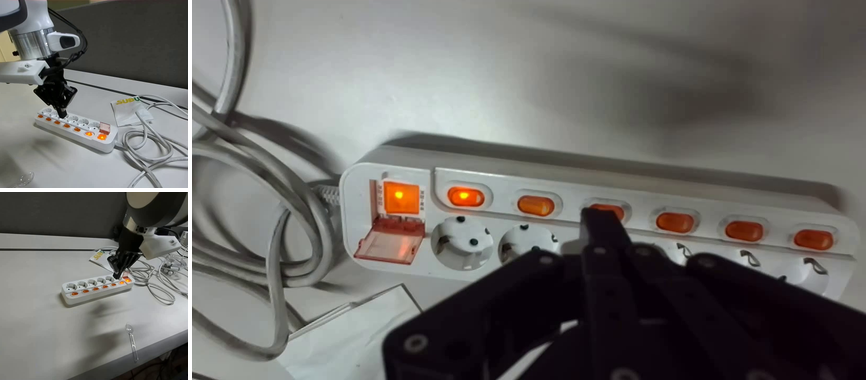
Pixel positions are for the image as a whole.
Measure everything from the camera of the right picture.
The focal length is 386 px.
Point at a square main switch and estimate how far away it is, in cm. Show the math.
Position in the image: (401, 196)
Opposite edges: (383, 198), (419, 198)
Span in pixels = 419 - 383 = 36 px
Actual span ≈ 2.2 cm
Distance = focal length * actual span / span in pixels = 386 * 2.2 / 36 = 23.6 cm
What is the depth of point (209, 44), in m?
0.237
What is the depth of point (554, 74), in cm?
23.7
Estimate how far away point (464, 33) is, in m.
0.230
